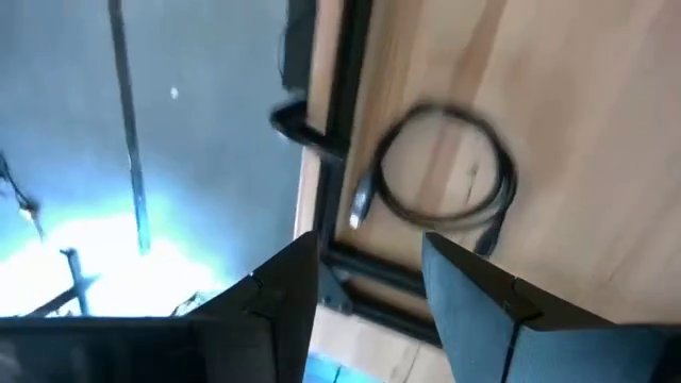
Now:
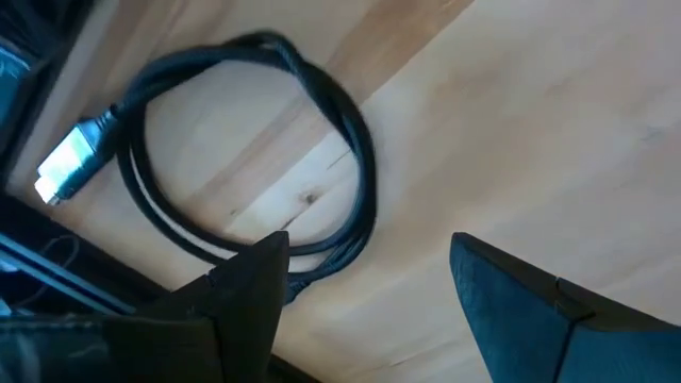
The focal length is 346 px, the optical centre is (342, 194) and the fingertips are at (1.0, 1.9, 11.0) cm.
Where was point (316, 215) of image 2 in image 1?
[483, 179]
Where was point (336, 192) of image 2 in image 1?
[484, 161]
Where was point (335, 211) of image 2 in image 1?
[491, 172]
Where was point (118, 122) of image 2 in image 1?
[371, 179]
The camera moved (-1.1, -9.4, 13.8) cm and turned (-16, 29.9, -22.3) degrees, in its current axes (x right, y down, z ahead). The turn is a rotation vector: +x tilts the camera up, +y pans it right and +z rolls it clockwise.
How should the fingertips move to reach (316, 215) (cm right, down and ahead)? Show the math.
Match in image 1: (483, 179)
Lens distortion: small
Corrected for the turn = (483, 179) rotated by (16, -29.9, 22.3) degrees = (314, 103)
Shift in y = 103 - 215 = -112 px
Pixels from centre = 103 - 194 = -91 px
Depth = (focal length * move down - pixels from centre * move ahead) / shift = (346 * (-9.4) - (-91) * 13.8) / (-112) = (-3252.4 - (-1255.8)) / (-112) = -1996.6 / (-112) = 17.8 cm
Right of the camera = (x - centre x) * depth / focal length = (316 - 342) * 17.8 / 346 = -1.3 cm
Down from the camera = (y - centre y) * depth / focal length = (215 - 194) * 17.8 / 346 = 1.1 cm
Offset = (right, down, depth) - fingertips = (-1.3, 1.1, 17.8) - (1.0, 1.9, 11.0) = (-2.3, -0.8, 6.8) cm
Between the fingers? no
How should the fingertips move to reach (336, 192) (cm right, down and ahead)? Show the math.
Match in image 1: (484, 161)
Lens distortion: small
Corrected for the turn = (484, 161) rotated by (16, -29.9, 22.3) degrees = (322, 87)
Shift in y = 87 - 192 = -105 px
Pixels from centre = 87 - 194 = -107 px
Depth = (focal length * move down - pixels from centre * move ahead) / shift = (346 * (-9.4) - (-107) * 13.8) / (-105) = (-3252.4 - (-1476.6)) / (-105) = -1775.8 / (-105) = 16.9 cm
Right of the camera = (x - centre x) * depth / focal length = (336 - 342) * 16.9 / 346 = -0.3 cm
Down from the camera = (y - centre y) * depth / focal length = (192 - 194) * 16.9 / 346 = -0.1 cm
Offset = (right, down, depth) - fingertips = (-0.3, -0.1, 16.9) - (1.0, 1.9, 11.0) = (-1.3, -2.0, 5.9) cm
Between the fingers? no
